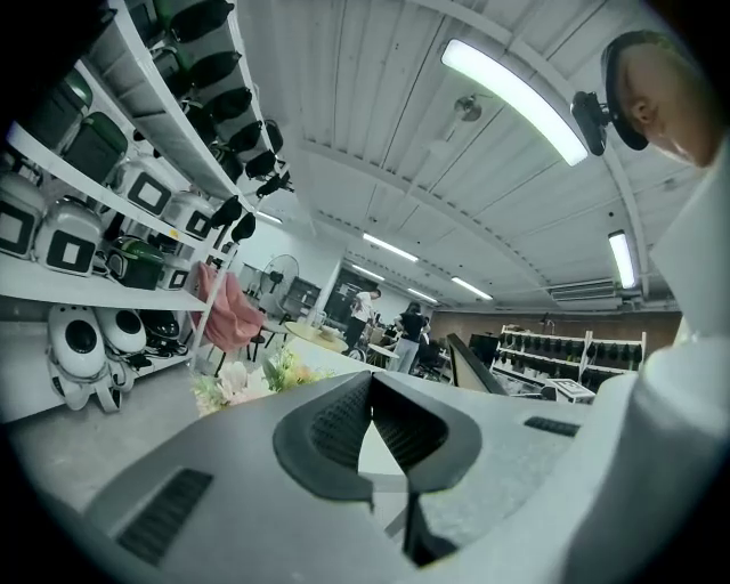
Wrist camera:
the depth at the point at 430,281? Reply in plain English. From the viewpoint of this photo, the point at 430,281 is 4.727 m away.
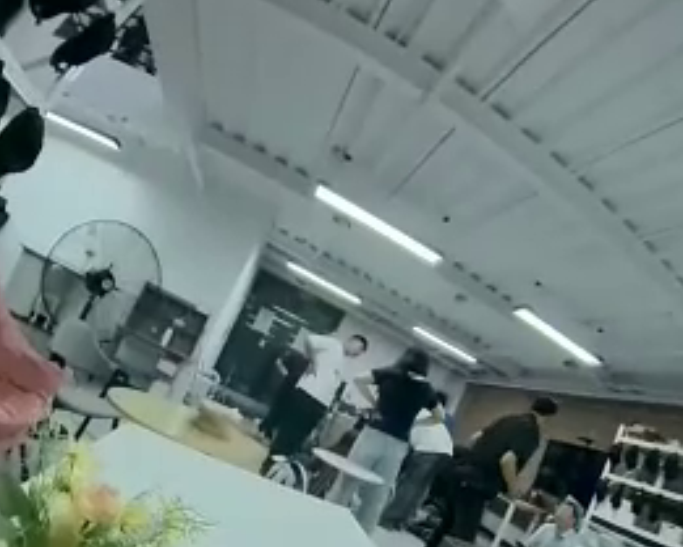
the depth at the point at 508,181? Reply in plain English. From the viewpoint of this photo, the point at 508,181 is 2.759 m away.
